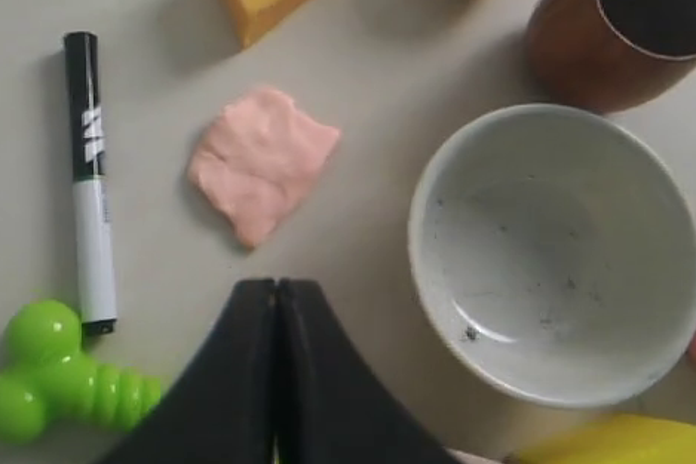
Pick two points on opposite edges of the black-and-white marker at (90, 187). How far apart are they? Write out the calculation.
True size ≈ 14.4 cm
Endpoints: (80, 34), (100, 334)
Apparent size = √((100 − 80)² + (334 − 34)²) = 301 px
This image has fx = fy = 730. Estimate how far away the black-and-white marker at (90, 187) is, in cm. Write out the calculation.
Distance from the camera = focal length × true size / apparent size = 730 × 14.4 / 301 = 34.9 cm
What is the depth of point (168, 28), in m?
0.381
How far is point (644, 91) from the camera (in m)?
0.342
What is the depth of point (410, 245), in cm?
30.8
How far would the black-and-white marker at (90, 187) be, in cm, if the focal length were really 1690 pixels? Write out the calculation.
Distance from the camera = focal length × true size / apparent size = 1690 × 14.4 / 301 = 80.9 cm
